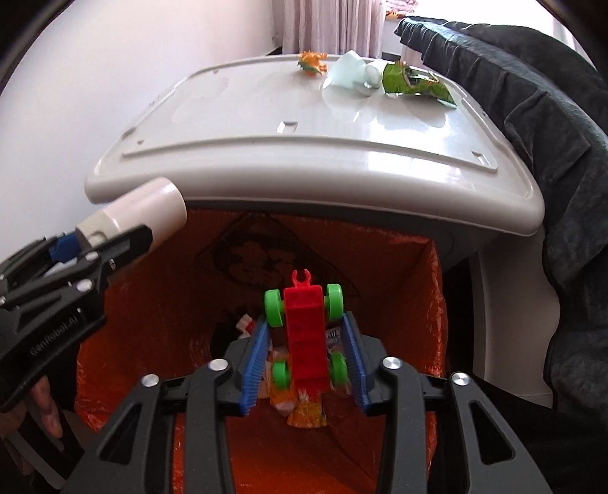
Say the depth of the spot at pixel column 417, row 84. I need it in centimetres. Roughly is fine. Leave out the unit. 24
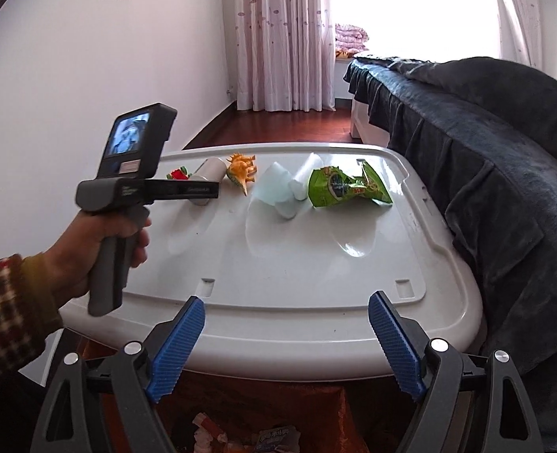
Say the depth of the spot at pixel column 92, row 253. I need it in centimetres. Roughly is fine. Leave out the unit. 15
